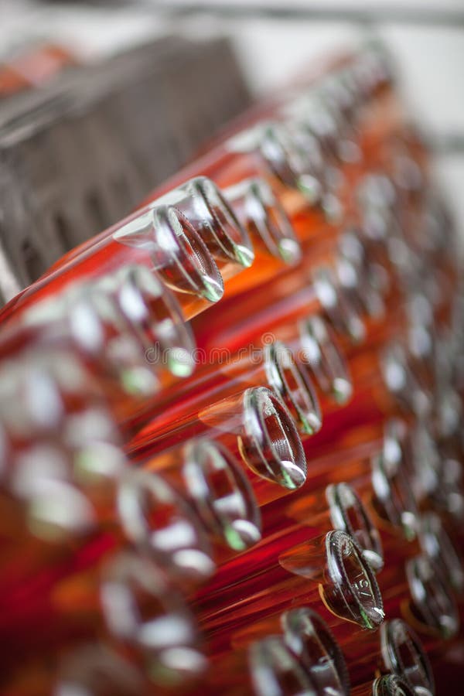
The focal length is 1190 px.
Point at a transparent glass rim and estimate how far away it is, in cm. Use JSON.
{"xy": [237, 491], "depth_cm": 17.9}
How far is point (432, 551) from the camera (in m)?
0.251
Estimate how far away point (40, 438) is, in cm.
16.0
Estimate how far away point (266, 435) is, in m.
0.188
